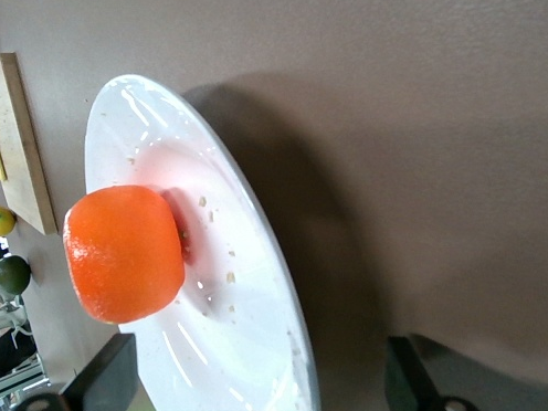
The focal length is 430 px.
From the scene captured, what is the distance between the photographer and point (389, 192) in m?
0.137

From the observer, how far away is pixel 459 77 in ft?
0.359

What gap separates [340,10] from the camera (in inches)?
5.25

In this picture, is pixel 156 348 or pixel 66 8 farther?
pixel 66 8

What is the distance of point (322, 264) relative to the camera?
0.562ft

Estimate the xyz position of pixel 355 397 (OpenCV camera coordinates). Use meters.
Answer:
(0.034, 0.079, 0.176)

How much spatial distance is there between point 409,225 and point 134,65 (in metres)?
0.206

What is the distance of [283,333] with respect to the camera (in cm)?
18.1

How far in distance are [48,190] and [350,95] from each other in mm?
521

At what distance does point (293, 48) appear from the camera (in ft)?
0.506

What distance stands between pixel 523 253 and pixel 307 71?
91 mm

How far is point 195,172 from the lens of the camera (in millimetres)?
205

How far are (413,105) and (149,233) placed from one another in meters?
0.145

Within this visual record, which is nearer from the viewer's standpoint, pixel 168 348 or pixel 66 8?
pixel 168 348

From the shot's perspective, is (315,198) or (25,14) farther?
(25,14)

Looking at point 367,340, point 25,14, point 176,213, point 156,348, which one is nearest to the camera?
point 367,340

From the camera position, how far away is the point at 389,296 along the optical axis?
0.148 metres

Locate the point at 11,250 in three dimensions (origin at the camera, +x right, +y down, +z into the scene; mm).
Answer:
(-669, 113, 1120)

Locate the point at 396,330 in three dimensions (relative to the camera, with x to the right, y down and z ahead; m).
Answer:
(0.043, 0.044, 0.150)

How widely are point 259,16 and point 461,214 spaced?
0.349 ft

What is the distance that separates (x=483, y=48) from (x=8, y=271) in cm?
100.5

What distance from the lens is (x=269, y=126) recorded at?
0.579ft

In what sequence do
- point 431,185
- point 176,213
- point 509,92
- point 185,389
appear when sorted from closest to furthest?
point 509,92
point 431,185
point 176,213
point 185,389
